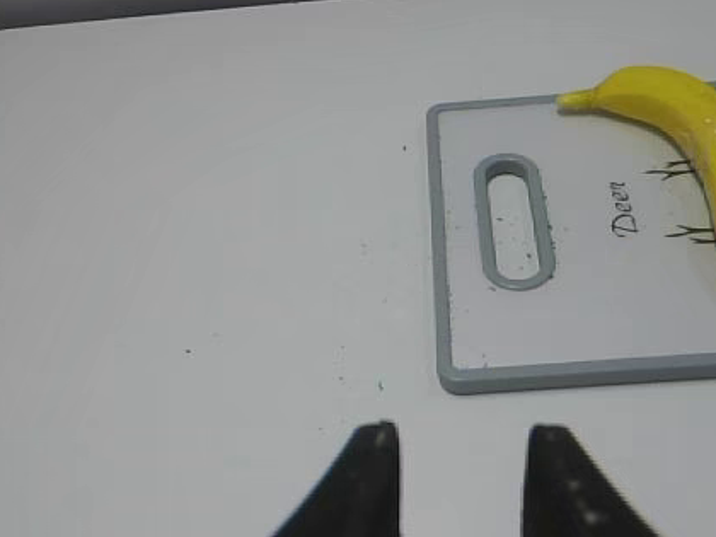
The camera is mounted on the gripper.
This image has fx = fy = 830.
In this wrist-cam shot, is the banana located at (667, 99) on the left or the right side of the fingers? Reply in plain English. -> right
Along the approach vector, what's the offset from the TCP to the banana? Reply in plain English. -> The banana is 0.41 m ahead.
